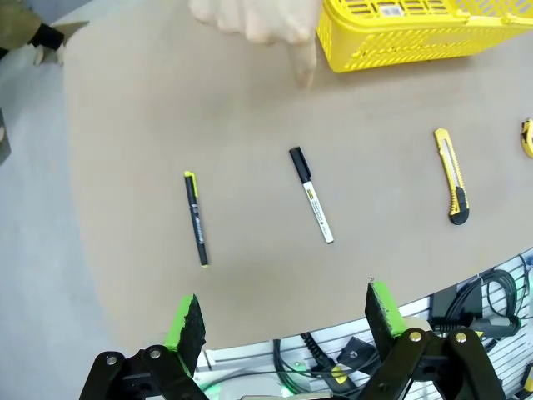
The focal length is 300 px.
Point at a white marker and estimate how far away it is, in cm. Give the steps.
Location: (304, 172)
Edge pixels: (294, 147), (332, 241)
Size in the image = sqrt((332 - 294)^2 + (241 - 147)^2) = 101 px
Real size ≈ 13.6 cm
Depth = focal length * real size / size in the image = 300 * 13.6 / 101 = 40.4 cm
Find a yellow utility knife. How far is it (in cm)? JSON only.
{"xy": [460, 210], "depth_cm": 38.0}
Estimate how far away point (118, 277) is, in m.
0.41
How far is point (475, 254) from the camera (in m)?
0.39
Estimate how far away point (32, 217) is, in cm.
133.4
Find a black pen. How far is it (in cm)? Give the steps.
Location: (189, 177)
Edge pixels: (189, 171), (203, 267)
Size in the image = sqrt((203 - 189)^2 + (267 - 171)^2) = 97 px
Real size ≈ 13.3 cm
Depth = focal length * real size / size in the image = 300 * 13.3 / 97 = 41.1 cm
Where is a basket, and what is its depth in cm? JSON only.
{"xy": [360, 43], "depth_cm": 28.0}
